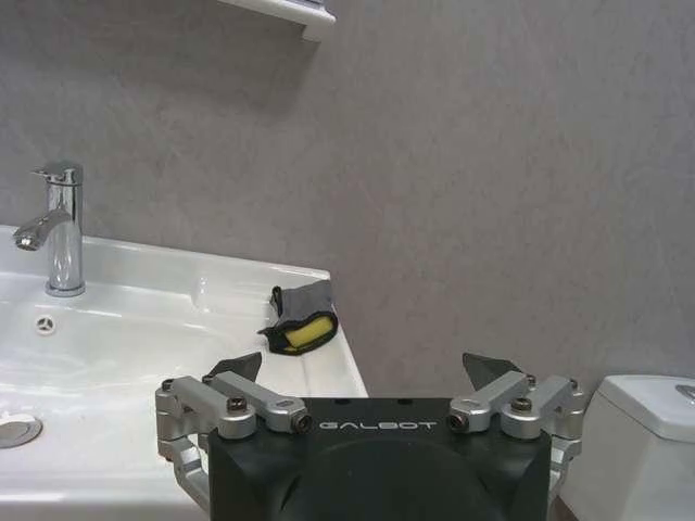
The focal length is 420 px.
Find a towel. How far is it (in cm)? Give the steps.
Pixel: (301, 319)
Opposite edges: (272, 323), (335, 313)
Size in the image = √((335 − 272)² + (323 − 313)²) = 64 px
Actual size ≈ 8.8 cm
Depth = focal length × actual size ÷ size in the image = 420 × 8.8 ÷ 64 = 57.8 cm
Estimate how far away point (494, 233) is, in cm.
81.3
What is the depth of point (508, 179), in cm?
78.4
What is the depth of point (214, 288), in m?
0.70
